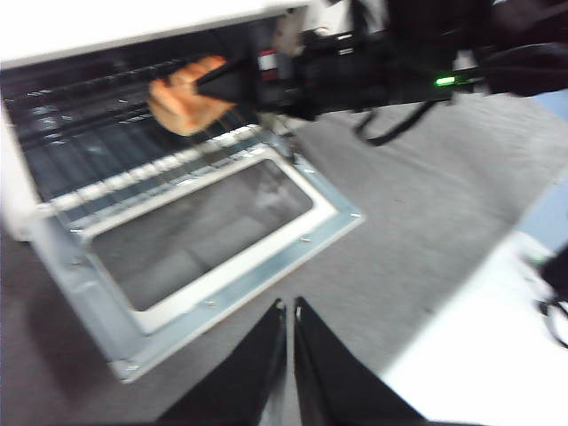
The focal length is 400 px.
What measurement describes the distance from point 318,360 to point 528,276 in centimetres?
54.4

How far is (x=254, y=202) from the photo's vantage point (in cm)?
48.2

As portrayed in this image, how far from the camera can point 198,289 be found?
35.3cm

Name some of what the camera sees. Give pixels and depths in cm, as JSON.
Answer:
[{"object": "lowered door", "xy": [267, 267], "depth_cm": 38.6}]

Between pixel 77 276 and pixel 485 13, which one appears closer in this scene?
pixel 485 13

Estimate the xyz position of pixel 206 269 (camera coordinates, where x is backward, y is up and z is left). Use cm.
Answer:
(-41.0, -5.7, 8.6)

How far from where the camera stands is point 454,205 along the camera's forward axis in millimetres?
578

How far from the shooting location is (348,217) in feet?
1.51

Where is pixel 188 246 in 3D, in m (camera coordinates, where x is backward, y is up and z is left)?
(-0.422, -0.034, 0.107)

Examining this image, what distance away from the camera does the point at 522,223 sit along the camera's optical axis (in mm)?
594

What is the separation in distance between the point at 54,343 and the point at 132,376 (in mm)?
88

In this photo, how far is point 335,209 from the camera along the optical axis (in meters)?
0.47

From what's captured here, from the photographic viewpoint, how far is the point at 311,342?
0.09m

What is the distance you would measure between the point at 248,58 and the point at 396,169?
323 millimetres

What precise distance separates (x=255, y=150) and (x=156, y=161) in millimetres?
143

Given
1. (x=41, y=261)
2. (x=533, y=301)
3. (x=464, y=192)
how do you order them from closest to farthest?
(x=41, y=261) < (x=533, y=301) < (x=464, y=192)

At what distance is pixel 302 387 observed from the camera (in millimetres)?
92

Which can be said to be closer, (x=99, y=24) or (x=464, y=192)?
(x=99, y=24)
